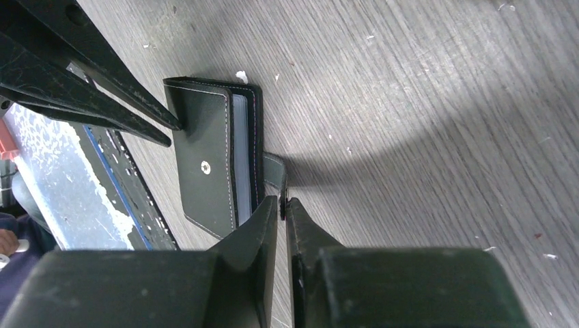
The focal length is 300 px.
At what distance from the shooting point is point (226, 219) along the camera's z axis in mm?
196

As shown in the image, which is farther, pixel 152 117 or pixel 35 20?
pixel 152 117

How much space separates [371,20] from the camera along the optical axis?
125mm

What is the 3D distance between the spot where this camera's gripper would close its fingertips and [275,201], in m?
0.013

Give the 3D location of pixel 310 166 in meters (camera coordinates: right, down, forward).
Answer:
(0.014, -0.001, 0.170)

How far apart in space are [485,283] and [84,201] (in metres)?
0.537

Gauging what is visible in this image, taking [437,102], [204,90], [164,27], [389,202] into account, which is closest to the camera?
[437,102]

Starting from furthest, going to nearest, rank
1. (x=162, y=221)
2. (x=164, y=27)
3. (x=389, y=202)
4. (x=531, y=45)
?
(x=162, y=221) > (x=164, y=27) > (x=389, y=202) > (x=531, y=45)

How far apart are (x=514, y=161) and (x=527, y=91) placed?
26mm

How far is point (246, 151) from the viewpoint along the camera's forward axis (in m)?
0.179

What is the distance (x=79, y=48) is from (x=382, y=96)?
0.142m

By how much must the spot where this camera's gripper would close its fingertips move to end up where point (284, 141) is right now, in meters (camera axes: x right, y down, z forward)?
(0.002, -0.034, 0.026)

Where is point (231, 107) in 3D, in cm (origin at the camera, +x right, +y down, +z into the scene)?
(-3.1, -3.4, 16.7)

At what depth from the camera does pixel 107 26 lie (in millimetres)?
256

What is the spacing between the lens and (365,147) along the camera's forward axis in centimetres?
14.6

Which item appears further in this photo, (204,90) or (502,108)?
(204,90)

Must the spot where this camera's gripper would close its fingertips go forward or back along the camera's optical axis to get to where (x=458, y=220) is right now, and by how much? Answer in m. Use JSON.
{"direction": "back", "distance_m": 0.020}

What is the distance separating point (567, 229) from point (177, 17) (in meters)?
0.234

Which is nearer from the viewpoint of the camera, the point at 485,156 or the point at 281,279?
the point at 485,156

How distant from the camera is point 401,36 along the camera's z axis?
0.120 m

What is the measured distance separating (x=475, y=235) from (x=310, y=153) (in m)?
0.088

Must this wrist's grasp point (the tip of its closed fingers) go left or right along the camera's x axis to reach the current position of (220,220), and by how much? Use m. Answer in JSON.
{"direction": "left", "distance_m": 0.041}

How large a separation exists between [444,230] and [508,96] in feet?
0.204

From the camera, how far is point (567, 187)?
4.07 inches

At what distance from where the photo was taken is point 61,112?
179 millimetres

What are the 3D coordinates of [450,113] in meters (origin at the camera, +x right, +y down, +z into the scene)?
(0.066, -0.022, 0.118)

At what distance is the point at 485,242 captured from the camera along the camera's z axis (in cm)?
12.6
